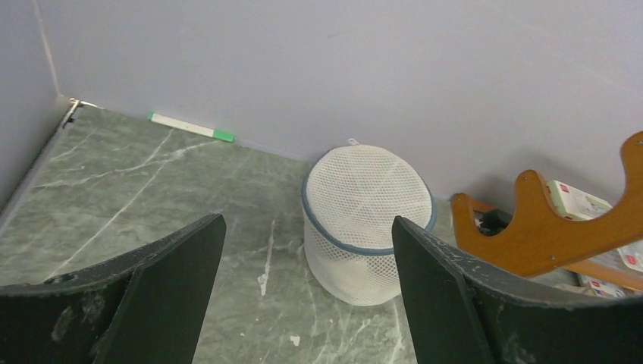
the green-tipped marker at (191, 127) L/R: left
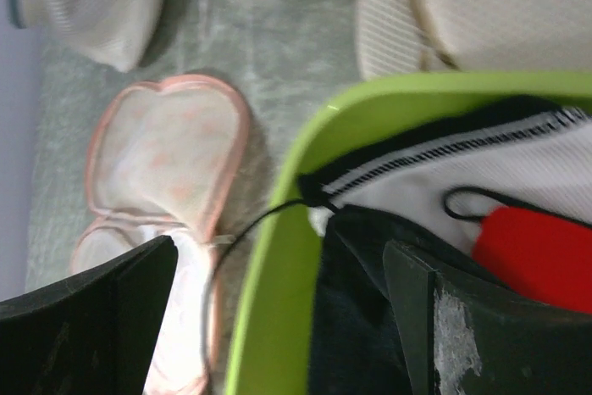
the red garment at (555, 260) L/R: right
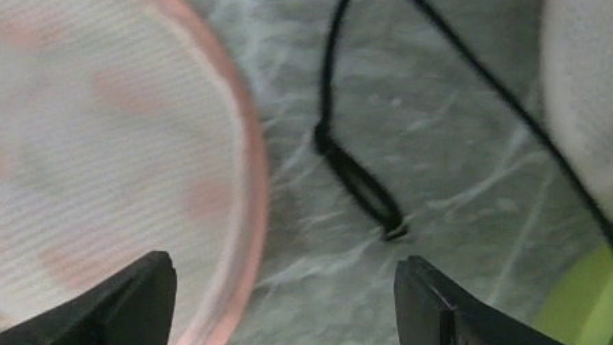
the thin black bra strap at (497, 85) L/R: right
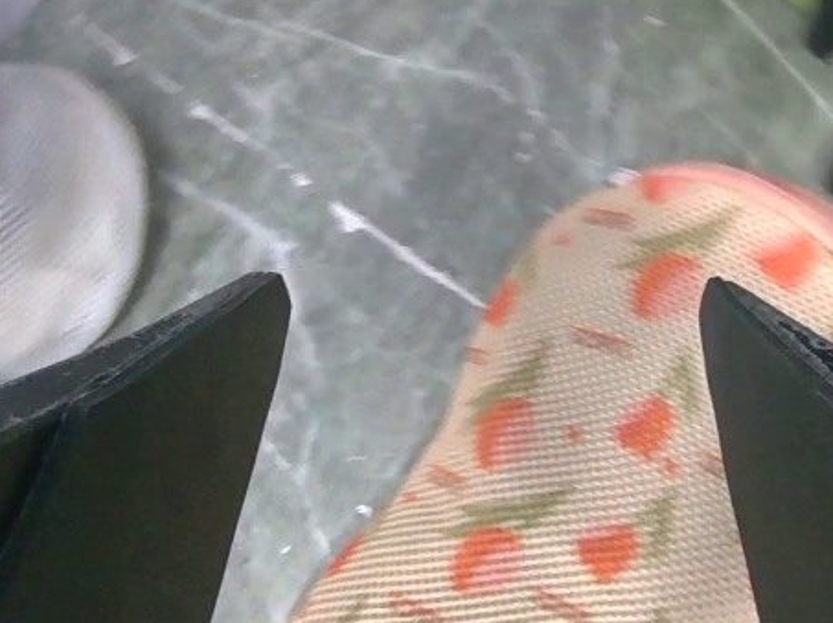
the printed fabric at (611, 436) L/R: right
